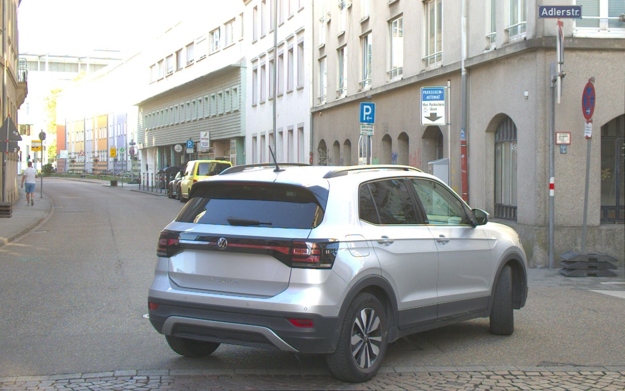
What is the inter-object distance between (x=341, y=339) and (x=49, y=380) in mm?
2269

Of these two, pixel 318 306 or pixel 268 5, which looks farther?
pixel 268 5

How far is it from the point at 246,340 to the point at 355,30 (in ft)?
86.0

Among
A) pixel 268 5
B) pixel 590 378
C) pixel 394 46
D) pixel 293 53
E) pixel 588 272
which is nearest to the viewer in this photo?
pixel 590 378

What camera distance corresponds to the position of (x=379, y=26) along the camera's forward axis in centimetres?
3019

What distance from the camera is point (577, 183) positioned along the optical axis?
1791 centimetres

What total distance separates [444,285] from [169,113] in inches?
2778

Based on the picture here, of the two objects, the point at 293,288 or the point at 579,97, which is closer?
the point at 293,288

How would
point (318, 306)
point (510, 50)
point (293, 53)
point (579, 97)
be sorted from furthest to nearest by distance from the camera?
point (293, 53) → point (510, 50) → point (579, 97) → point (318, 306)

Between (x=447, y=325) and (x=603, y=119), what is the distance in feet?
32.0

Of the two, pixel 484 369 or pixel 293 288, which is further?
pixel 484 369

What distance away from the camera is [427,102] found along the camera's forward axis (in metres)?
25.2

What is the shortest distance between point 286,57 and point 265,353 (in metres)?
39.2

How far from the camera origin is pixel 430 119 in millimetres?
21991

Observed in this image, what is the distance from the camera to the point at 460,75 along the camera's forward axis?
22.5 m

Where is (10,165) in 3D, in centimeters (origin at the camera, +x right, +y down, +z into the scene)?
(-1035, -89, 3848)

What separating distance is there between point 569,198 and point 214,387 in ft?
35.9

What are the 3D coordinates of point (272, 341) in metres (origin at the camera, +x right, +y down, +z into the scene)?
(-0.26, 1.03, 7.71)

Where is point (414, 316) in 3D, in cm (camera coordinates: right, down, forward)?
(80, 96, 860)

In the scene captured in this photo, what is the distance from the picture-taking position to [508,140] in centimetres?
2036

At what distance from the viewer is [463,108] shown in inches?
886

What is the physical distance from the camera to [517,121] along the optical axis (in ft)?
65.0

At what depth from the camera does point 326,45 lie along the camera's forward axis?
38.4 metres
